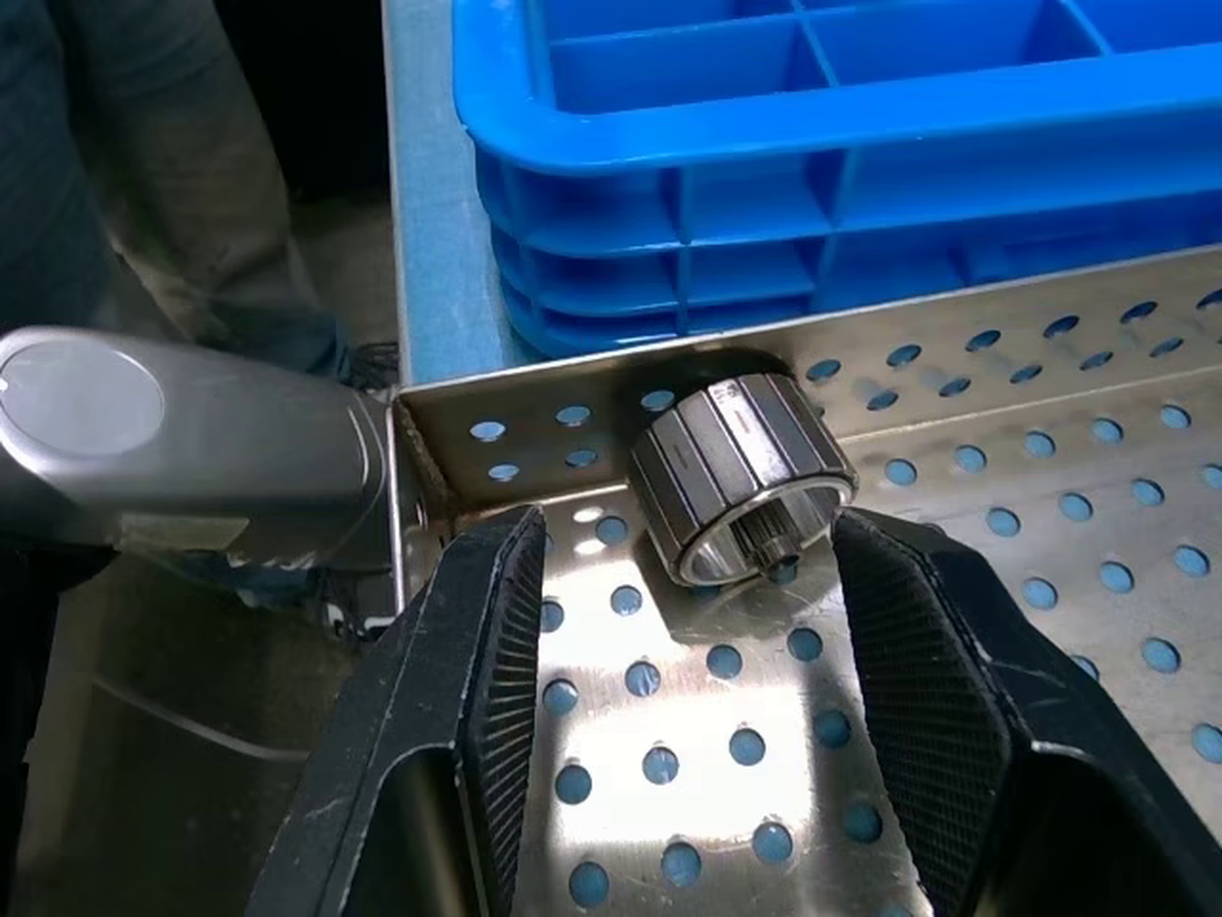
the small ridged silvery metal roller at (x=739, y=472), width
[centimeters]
3.2 cm
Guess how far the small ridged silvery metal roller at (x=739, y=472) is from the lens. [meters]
0.113 m
